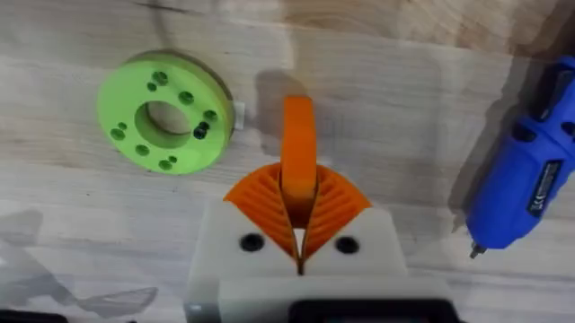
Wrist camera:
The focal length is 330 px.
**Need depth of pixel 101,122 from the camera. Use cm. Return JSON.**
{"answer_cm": 22.3}

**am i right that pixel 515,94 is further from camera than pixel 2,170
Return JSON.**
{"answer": false}

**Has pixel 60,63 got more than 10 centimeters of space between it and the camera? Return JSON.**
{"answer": true}

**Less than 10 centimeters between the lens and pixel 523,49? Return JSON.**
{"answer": false}

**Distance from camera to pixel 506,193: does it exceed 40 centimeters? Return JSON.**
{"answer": false}

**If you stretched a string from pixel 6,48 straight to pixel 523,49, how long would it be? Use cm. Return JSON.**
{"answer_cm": 33.4}

